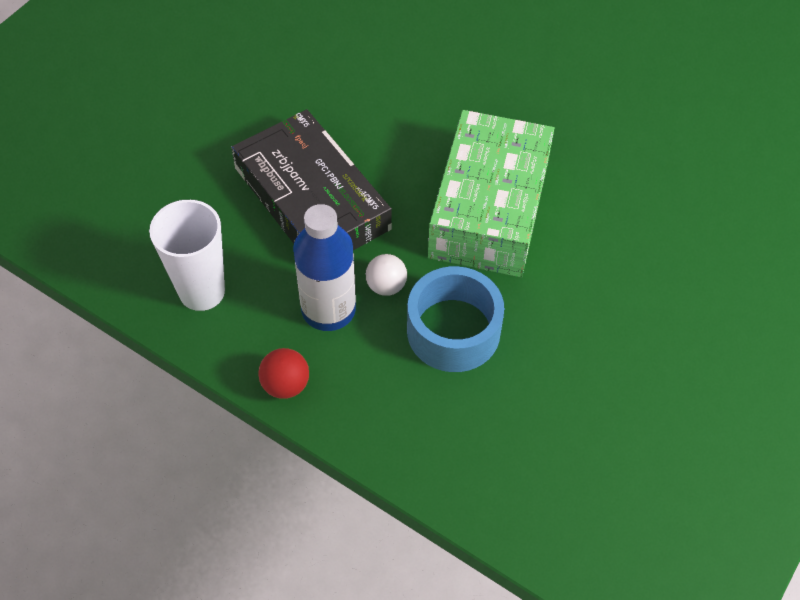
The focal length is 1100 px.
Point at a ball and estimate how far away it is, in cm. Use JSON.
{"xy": [386, 274], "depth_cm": 111.9}
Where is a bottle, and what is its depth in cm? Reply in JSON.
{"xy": [325, 270], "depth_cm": 103.6}
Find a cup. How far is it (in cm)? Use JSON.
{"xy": [186, 237], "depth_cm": 111.3}
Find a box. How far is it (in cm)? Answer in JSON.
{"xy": [490, 193], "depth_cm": 114.5}
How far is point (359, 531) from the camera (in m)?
1.91
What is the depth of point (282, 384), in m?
1.05
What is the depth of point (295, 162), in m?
1.20
